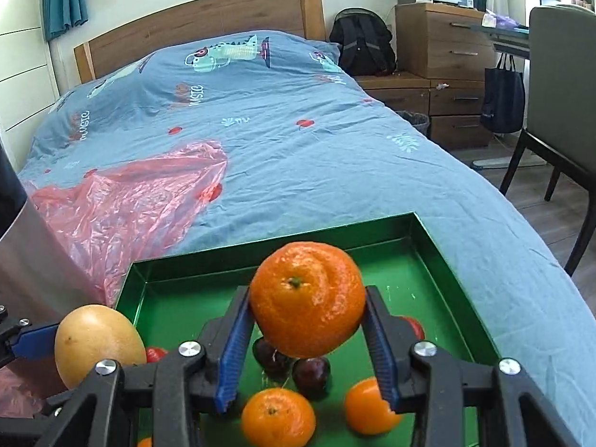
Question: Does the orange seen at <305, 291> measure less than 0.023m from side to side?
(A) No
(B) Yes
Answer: A

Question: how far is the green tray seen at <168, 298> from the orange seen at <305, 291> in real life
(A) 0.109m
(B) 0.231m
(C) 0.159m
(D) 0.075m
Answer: B

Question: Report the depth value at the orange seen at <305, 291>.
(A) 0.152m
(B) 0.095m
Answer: B

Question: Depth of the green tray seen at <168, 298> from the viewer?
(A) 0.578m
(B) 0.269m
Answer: B

